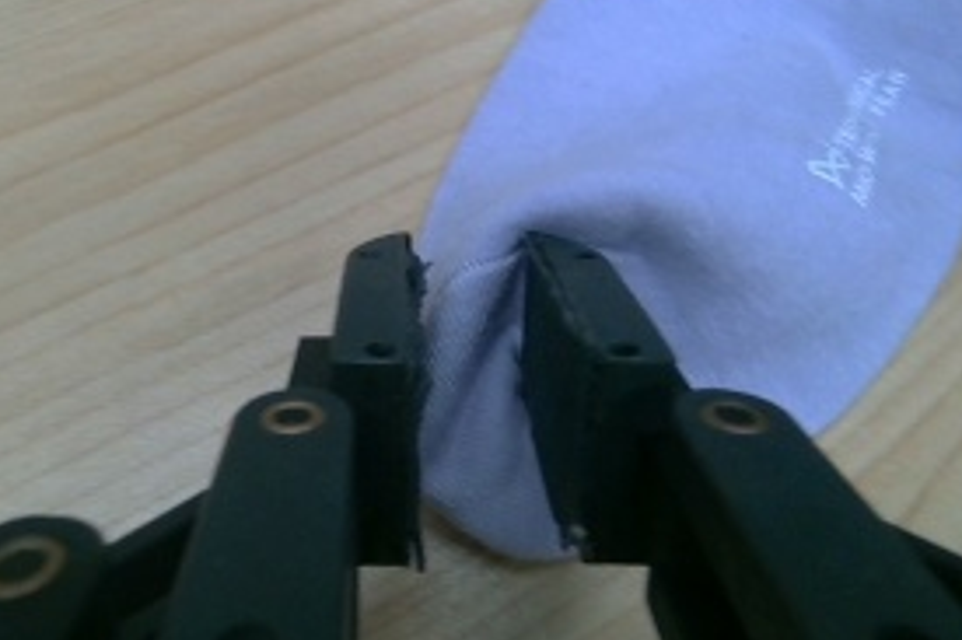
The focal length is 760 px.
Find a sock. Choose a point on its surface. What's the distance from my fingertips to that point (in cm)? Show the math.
Where the fingertips would meet: at (456, 306), depth ≈ 11.4 cm
Sock: at (739, 106), depth ≈ 12.5 cm
Ahead = object depth − fingertip depth = 12.5 − 11.4 = 1.1 cm
Right of the fingertips ≈ 4.8 cm
Down from the fingertips ≈ -3.2 cm
Straight-line distance = √(ahead² + right² + down²) = √(1.1² + 4.8² + (-3.2)²) = 5.9 cm
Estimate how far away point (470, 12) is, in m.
0.152
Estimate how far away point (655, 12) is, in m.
0.144
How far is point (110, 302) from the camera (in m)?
0.124
